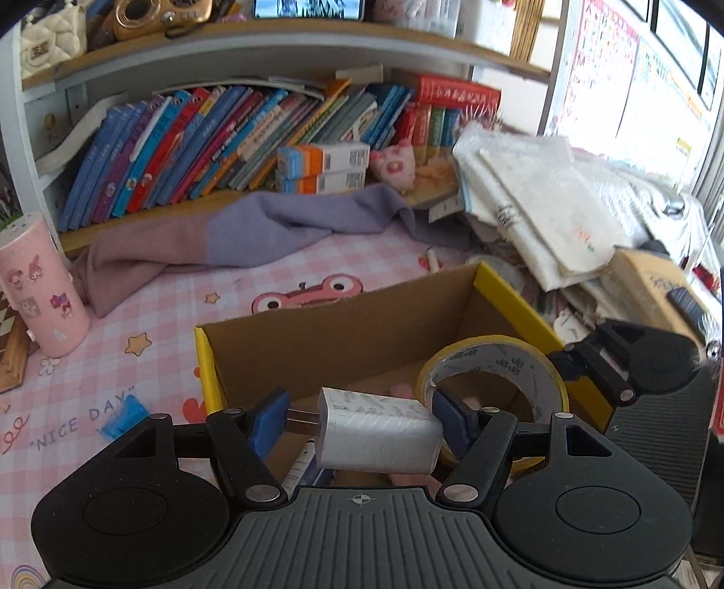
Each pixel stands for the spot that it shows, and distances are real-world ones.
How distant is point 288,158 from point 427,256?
258mm

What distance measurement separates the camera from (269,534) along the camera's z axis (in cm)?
4.8

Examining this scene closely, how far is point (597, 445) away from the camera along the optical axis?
7.1cm

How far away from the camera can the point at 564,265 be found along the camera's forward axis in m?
0.39

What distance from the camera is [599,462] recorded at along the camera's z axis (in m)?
0.06

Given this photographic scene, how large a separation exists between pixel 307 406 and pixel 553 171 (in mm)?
582

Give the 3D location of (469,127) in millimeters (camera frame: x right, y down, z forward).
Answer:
(164, -289, 452)

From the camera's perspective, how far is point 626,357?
142mm

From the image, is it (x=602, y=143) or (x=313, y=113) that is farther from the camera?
(x=602, y=143)

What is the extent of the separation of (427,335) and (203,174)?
0.44m

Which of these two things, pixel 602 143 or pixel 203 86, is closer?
pixel 203 86

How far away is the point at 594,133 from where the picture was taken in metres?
1.02

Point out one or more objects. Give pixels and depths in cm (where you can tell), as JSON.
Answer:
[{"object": "purple-pink cloth", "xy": [235, 236], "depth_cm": 42.5}, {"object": "blue wrapper", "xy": [122, 417], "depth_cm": 23.9}, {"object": "white plug-in charger", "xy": [378, 433], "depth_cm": 12.3}, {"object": "pink cylinder cup", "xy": [39, 290]}]

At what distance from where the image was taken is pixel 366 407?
0.13m

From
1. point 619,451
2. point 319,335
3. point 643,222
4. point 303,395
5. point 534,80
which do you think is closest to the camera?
point 619,451

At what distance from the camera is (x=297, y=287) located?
42.3 cm

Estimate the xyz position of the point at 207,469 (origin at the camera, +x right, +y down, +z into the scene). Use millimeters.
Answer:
(-130, 130, 239)

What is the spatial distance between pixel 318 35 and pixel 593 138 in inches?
49.41
